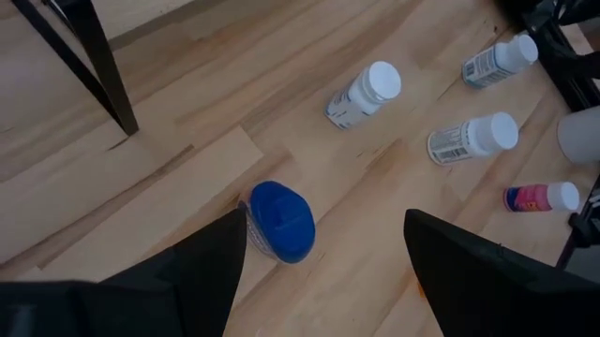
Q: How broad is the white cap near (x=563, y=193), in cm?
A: 3.9
